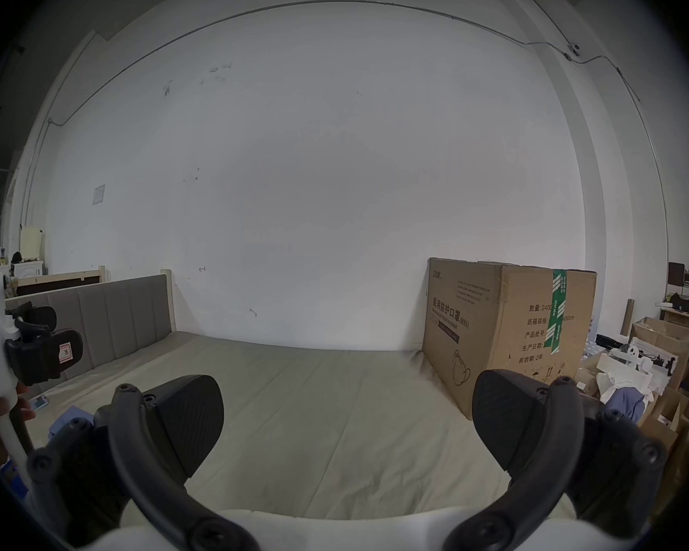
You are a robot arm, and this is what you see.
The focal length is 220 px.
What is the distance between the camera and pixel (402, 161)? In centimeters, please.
104.7 centimeters
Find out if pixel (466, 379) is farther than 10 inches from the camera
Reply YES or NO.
YES
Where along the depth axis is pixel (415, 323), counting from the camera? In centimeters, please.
113.7 centimeters
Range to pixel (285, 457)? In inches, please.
16.6 inches
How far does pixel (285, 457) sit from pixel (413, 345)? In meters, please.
0.893 meters
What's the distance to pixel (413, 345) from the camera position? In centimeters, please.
114.7 centimeters
